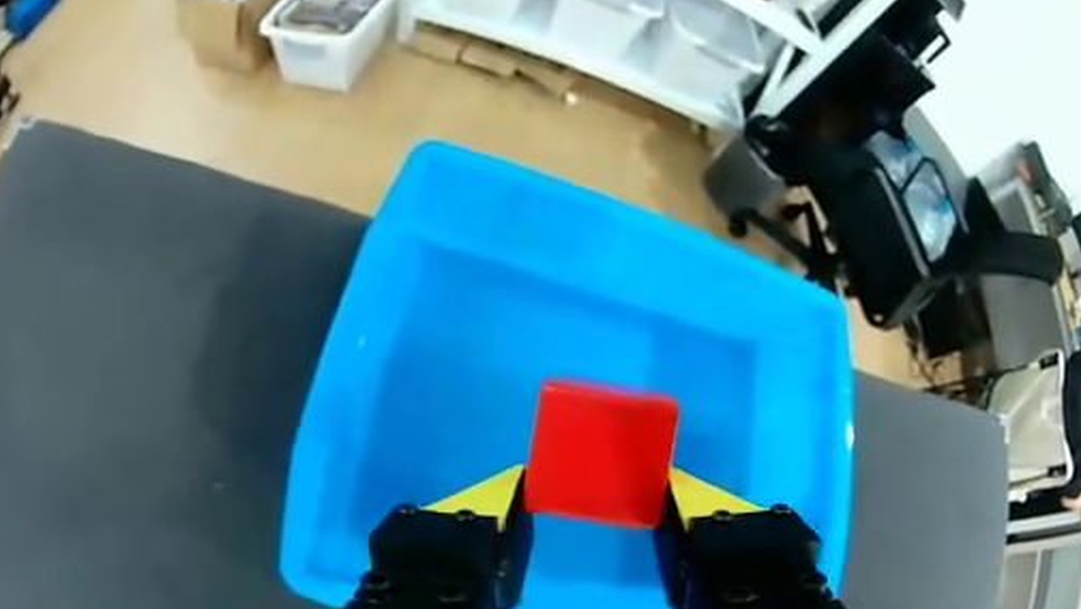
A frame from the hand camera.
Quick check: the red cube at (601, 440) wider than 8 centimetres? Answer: no
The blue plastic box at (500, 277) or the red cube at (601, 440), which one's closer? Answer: red cube
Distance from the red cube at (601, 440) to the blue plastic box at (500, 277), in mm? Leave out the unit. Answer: 138
